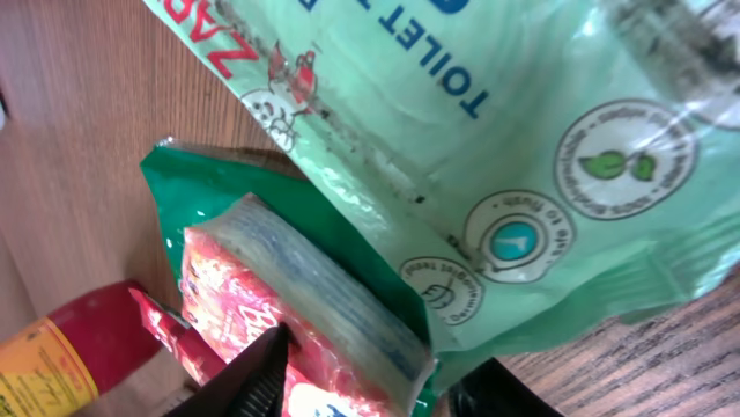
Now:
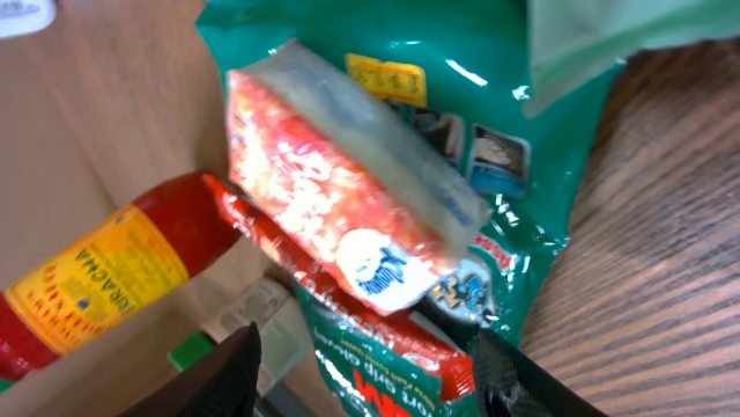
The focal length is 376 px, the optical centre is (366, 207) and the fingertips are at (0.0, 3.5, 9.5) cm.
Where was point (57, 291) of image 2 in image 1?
out of view
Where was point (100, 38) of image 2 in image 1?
[47, 151]
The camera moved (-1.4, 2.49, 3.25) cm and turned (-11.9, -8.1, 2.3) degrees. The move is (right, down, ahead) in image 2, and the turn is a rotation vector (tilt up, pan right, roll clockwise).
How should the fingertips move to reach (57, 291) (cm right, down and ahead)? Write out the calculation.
Match in image 1: out of view, so can't triangulate
Estimated depth ≈ 18.7 cm
Right of the camera ≈ -15.6 cm
Down from the camera ≈ 4.2 cm
From the fingertips = (right, down, depth) - fingertips = (-15.6, 4.2, 18.7) - (0.0, 3.5, 9.5) = (-15.6, 0.7, 9.2) cm
Would the fingertips close on that exact spot? no
